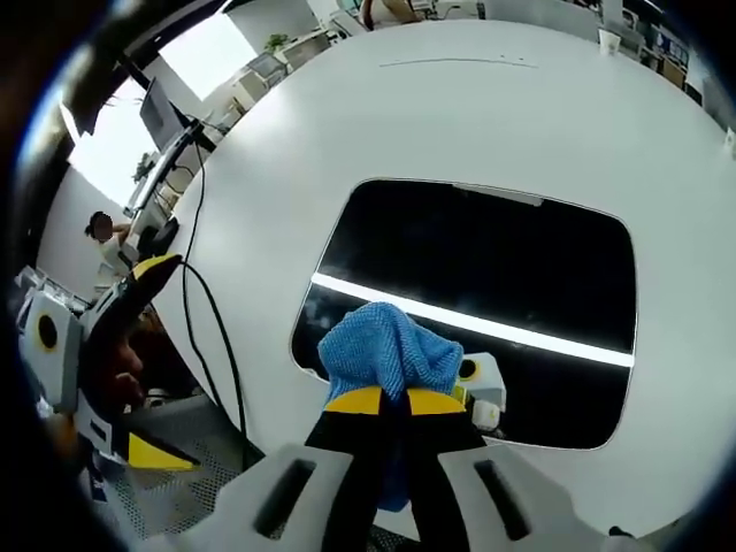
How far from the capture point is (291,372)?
6.19 inches

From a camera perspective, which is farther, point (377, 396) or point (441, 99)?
point (441, 99)

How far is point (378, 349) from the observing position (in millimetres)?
110

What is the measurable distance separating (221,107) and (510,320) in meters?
5.080

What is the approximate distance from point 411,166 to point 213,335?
0.830 feet

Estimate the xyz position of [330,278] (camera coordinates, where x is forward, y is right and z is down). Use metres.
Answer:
(0.170, -0.037, 0.000)

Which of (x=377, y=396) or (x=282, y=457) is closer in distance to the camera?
(x=282, y=457)

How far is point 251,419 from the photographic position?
0.153 m

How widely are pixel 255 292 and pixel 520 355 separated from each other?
0.210 meters

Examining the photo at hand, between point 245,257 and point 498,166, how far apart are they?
0.253 meters

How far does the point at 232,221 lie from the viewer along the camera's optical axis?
10.26 inches

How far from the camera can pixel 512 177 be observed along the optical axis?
15.6 centimetres

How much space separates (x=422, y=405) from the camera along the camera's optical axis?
86 mm

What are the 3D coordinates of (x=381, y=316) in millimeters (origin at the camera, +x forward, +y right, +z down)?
(116, 0, 18)

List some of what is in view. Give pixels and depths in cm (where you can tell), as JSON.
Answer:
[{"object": "dark mirror", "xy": [495, 265]}, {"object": "white table", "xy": [460, 115], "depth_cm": 20.3}]

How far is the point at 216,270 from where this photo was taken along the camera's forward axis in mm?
235

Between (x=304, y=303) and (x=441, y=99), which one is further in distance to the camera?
(x=441, y=99)

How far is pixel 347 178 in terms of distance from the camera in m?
0.212
